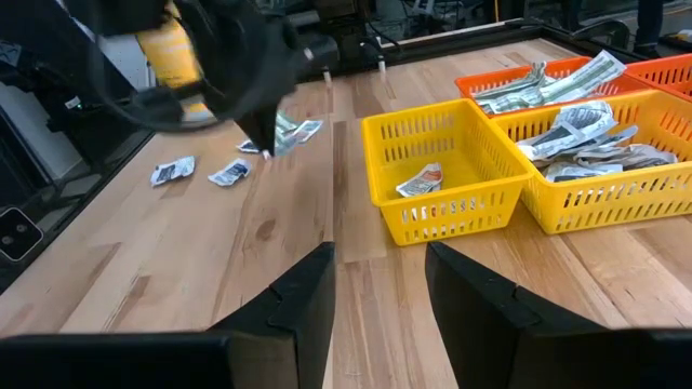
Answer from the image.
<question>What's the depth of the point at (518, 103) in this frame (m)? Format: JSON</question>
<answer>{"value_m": 0.350}</answer>
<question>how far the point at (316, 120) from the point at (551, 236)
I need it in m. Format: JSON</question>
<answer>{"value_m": 0.359}</answer>
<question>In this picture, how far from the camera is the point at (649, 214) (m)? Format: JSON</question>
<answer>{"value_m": 0.254}</answer>
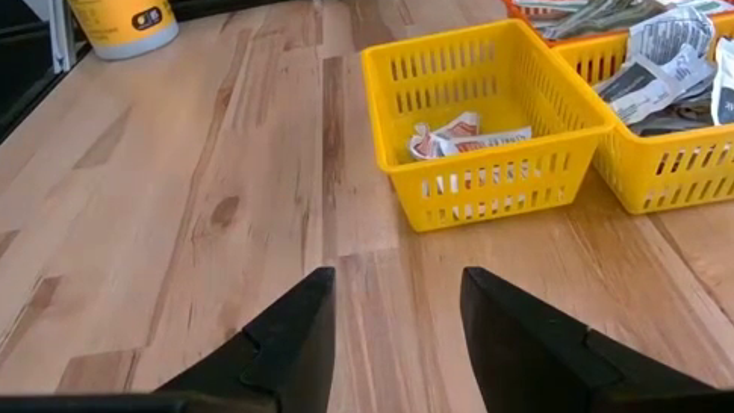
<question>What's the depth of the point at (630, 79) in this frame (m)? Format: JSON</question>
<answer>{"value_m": 0.286}</answer>
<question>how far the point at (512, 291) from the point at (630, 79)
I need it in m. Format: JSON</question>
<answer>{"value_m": 0.247}</answer>
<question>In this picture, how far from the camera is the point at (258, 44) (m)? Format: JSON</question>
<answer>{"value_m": 0.549}</answer>
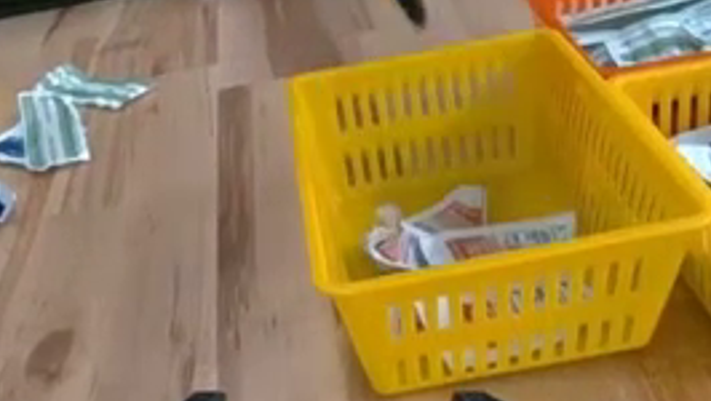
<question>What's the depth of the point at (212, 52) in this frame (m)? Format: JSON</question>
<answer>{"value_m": 0.559}</answer>
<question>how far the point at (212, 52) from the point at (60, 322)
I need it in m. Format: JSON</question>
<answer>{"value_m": 0.264}</answer>
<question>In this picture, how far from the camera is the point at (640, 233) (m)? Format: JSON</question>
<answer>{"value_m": 0.250}</answer>
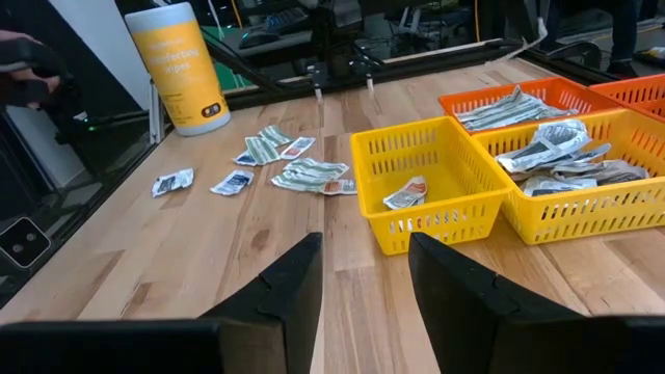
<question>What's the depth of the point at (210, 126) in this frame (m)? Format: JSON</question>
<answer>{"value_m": 0.629}</answer>
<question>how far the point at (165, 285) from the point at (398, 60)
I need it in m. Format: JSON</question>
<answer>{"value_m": 0.652}</answer>
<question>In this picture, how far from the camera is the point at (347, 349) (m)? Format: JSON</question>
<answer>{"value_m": 0.227}</answer>
